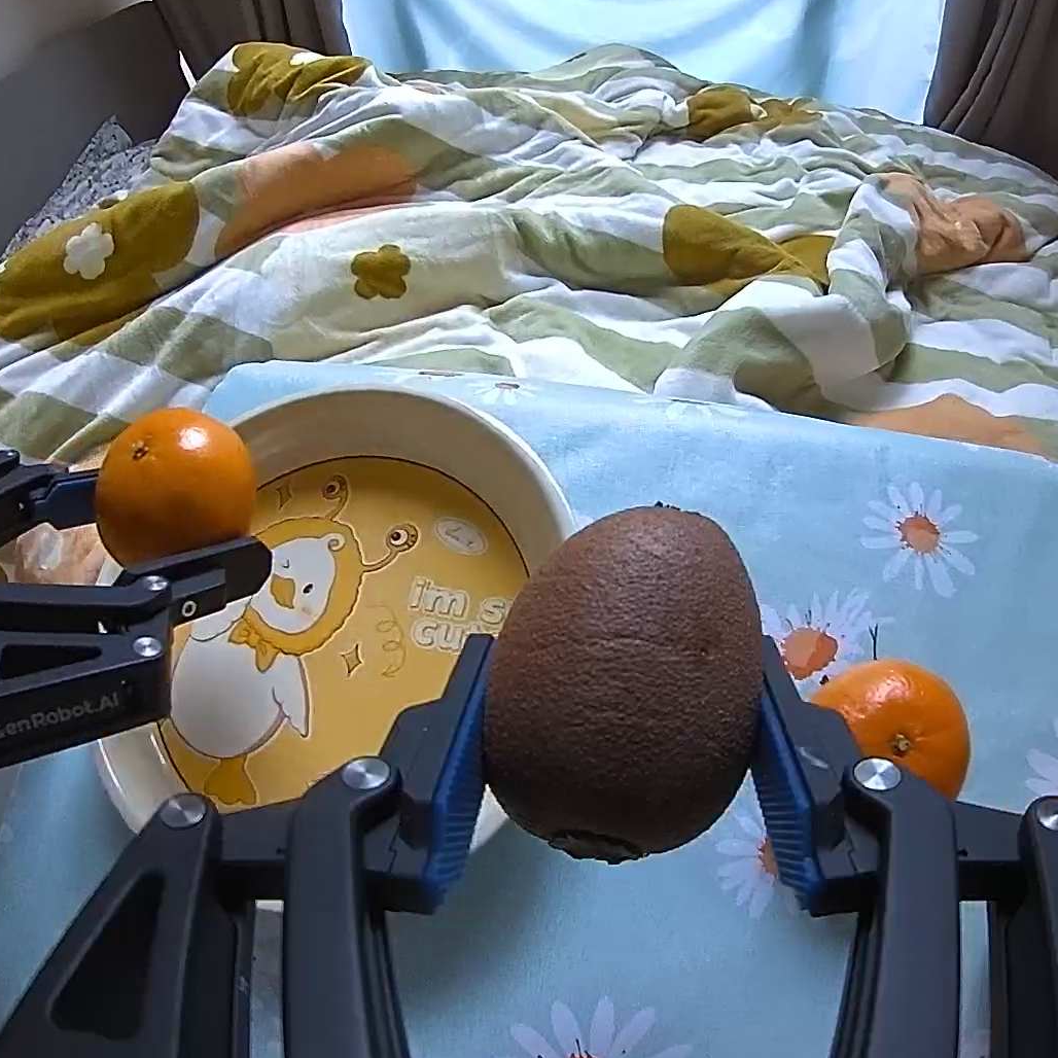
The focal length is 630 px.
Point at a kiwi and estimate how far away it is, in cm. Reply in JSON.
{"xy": [622, 714], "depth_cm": 8.9}
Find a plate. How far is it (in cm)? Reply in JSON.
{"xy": [404, 514], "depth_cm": 24.3}
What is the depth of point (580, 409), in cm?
28.5
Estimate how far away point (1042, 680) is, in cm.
20.3
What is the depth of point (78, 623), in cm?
10.9
